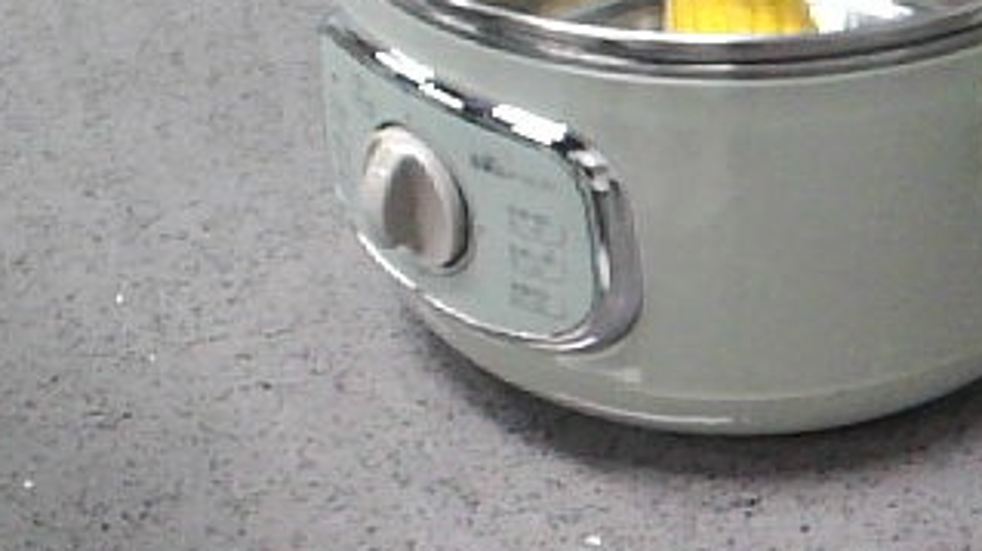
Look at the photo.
### What would you say the width of the round knob at pixel (410, 207) is? Answer in cm. Answer in a sentence.
To fit around the round knob at pixel (410, 207), the fingers should spread 2.9 centimeters.

